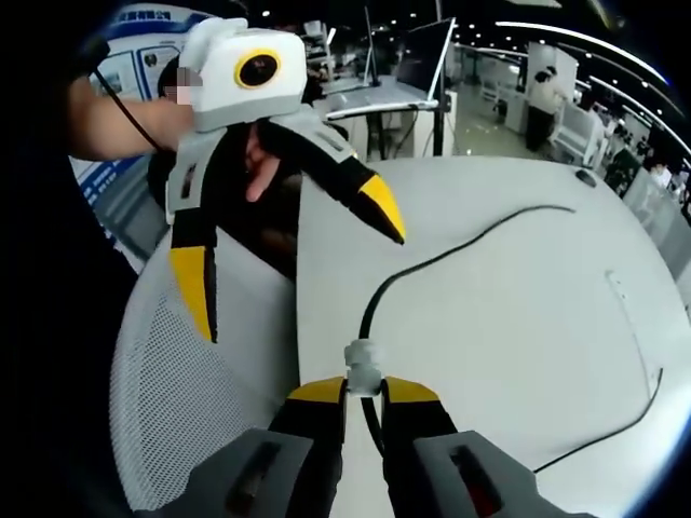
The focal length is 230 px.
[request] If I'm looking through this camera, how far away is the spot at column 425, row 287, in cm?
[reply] 29.3 cm
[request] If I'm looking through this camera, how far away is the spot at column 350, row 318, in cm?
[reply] 27.7 cm
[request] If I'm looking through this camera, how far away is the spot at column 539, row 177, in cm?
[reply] 45.9 cm
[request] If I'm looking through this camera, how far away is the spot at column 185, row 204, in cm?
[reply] 10.0 cm
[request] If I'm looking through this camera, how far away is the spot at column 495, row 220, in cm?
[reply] 36.0 cm
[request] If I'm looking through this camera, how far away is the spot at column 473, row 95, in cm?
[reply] 309.8 cm
